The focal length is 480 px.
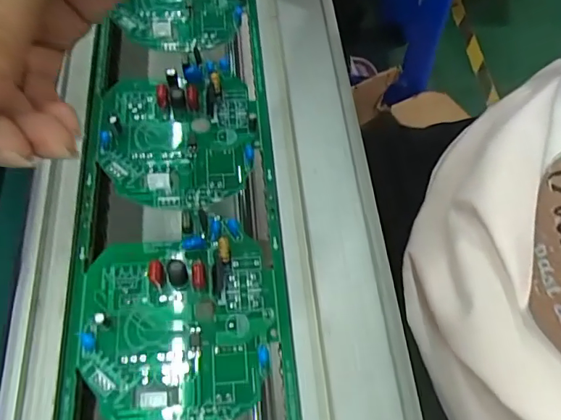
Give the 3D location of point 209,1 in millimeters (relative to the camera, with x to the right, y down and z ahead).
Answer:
(-45, -133, 304)

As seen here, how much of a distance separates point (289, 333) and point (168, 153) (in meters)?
0.11

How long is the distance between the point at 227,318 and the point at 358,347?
5.9cm

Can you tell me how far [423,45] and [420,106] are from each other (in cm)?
12.6

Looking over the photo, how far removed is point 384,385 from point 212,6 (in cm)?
24.3

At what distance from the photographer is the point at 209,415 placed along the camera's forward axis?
0.635 feet

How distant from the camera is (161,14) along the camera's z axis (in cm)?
29.6

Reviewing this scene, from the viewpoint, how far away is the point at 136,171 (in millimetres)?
243

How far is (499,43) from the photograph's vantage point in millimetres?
1401

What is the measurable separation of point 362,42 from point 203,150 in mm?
1109

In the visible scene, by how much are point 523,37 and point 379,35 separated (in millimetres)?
483

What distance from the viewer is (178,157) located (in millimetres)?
249

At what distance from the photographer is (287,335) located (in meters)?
0.21

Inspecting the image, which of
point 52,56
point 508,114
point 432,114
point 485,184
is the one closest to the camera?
point 52,56

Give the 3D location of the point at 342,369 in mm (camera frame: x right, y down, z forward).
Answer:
(26, 66, 197)

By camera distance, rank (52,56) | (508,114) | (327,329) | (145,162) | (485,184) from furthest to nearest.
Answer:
1. (508,114)
2. (485,184)
3. (145,162)
4. (327,329)
5. (52,56)

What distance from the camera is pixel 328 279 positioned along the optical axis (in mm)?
213

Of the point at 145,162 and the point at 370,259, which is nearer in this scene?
the point at 370,259

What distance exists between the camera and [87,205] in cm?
23.4

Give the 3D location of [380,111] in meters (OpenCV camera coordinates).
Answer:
(0.211, -0.209, 1.006)

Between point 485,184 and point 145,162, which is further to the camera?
point 485,184

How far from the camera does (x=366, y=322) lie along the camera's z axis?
20.5cm

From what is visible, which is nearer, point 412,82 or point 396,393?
point 396,393
